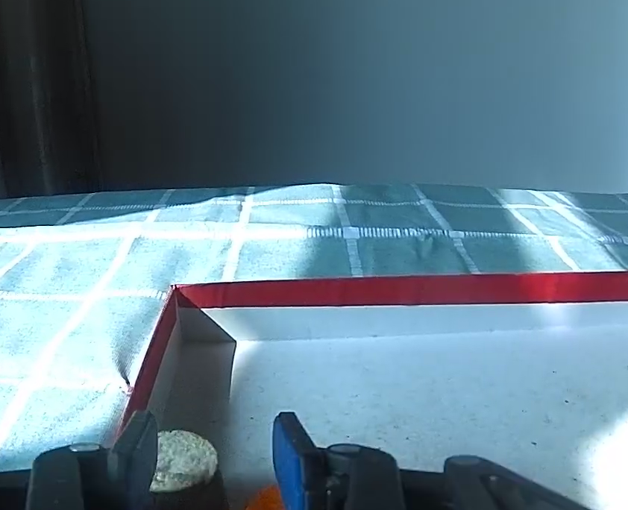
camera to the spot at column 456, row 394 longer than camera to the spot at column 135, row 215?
Nope

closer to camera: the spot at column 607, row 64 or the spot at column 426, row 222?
The spot at column 426, row 222

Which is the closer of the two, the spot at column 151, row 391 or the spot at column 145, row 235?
The spot at column 151, row 391

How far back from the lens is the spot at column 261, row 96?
114 cm

